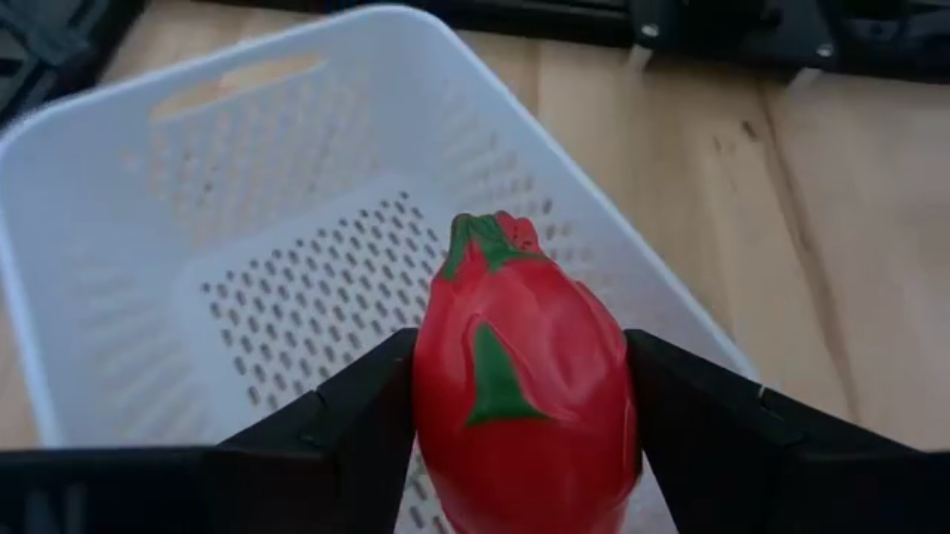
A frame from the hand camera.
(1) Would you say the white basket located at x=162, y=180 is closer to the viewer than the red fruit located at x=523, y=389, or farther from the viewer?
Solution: farther
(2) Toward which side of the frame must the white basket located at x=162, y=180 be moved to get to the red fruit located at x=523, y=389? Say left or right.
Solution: right
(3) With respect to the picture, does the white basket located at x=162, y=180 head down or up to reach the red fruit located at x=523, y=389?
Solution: down
